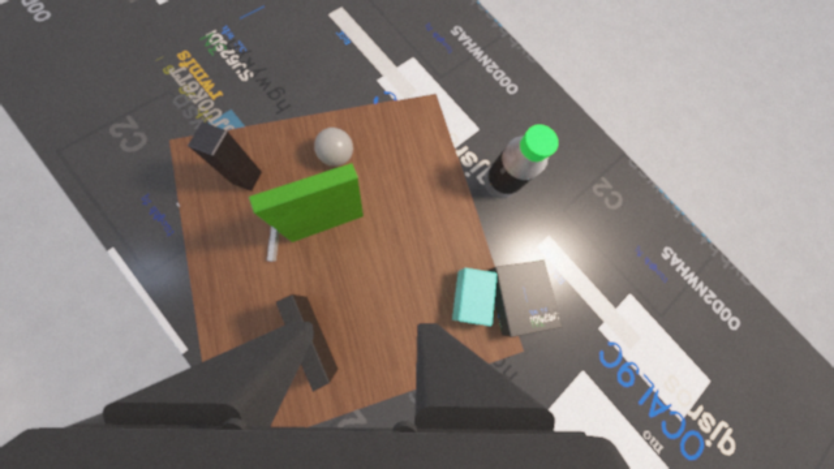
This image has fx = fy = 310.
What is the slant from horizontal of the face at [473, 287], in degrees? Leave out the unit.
0

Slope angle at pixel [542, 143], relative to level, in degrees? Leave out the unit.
0

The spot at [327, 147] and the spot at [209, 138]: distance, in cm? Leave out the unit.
10.1

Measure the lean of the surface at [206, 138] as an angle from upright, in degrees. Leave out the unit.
90

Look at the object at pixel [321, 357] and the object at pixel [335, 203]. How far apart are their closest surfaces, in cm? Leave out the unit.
5.8

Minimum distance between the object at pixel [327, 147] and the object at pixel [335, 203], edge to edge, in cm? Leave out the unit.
4.5

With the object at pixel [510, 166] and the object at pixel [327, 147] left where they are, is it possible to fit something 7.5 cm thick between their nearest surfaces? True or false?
True.

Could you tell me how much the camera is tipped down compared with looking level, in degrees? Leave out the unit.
75

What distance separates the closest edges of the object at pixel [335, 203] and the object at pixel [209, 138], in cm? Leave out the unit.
5.9

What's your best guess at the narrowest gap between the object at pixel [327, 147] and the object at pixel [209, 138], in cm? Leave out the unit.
6.1

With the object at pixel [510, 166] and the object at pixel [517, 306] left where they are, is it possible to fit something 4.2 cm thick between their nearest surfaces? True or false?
True.

